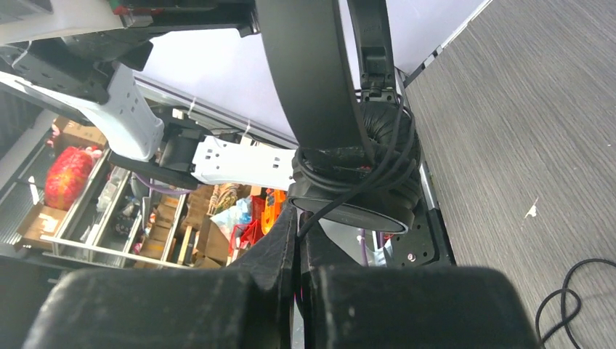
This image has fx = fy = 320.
The distance from the camera to the spot at pixel (452, 249) is 0.38 m.
The distance from the camera to the spot at pixel (248, 129) is 0.75 m.
The distance from the camera to the spot at pixel (33, 300) is 2.90 m.
The distance from the camera to the spot at pixel (51, 265) is 3.07 m.
The distance from the camera to the spot at pixel (207, 237) is 3.37 m.
The distance from the camera to the spot at pixel (280, 22) is 0.09 m.
The spot at pixel (55, 206) sits 3.21 m from the camera.
